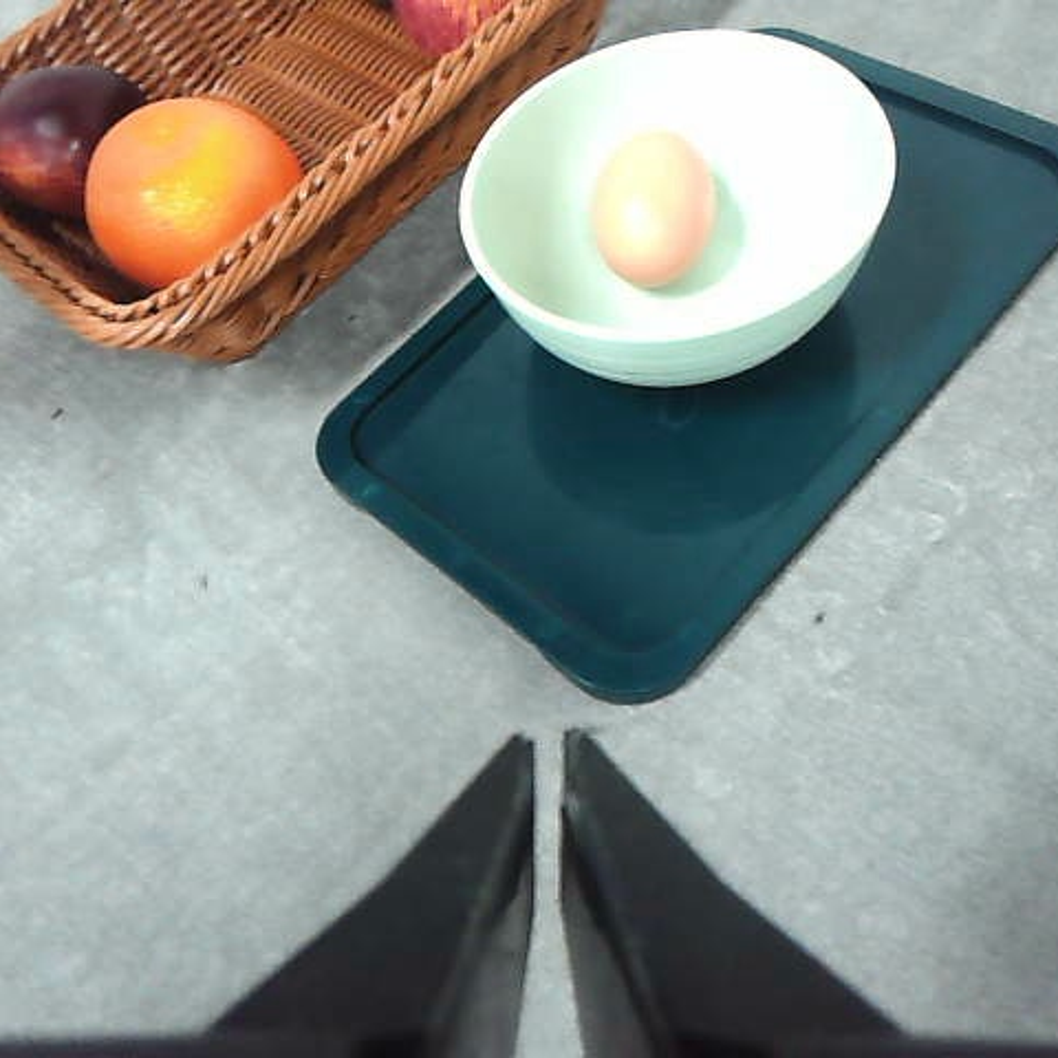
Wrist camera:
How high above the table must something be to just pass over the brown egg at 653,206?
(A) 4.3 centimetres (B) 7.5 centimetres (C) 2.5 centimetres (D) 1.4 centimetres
A
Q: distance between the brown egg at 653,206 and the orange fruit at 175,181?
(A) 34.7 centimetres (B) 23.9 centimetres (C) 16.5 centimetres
C
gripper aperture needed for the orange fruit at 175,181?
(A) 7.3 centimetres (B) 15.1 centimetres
A
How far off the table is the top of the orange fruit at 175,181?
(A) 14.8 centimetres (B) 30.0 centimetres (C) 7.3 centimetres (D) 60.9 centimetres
C
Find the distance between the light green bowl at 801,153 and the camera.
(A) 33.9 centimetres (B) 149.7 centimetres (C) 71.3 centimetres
A
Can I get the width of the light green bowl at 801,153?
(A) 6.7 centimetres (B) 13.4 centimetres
B
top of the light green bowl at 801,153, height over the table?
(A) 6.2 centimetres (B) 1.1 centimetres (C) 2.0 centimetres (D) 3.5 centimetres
A
